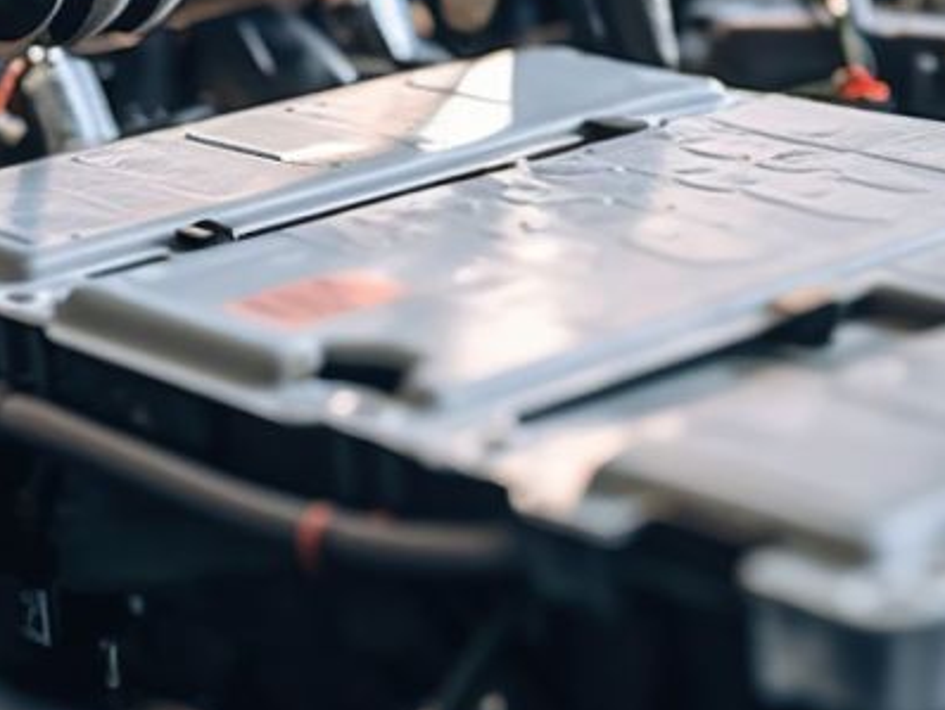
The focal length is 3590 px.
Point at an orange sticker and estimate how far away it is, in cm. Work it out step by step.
Location: (319, 298)
Endpoints: (229, 309), (404, 288)
Apparent size = √((404 - 229)² + (309 - 288)²) = 176 px
Actual size ≈ 6.2 cm
Depth = focal length × actual size / apparent size = 3590 × 6.2 / 176 = 126.5 cm
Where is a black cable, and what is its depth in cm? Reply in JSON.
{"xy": [174, 483], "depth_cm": 118.7}
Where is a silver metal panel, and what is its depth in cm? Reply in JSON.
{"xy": [573, 255], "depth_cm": 129.3}
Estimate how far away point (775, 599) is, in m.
1.042
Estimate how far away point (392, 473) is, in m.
1.164
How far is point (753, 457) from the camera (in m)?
1.102
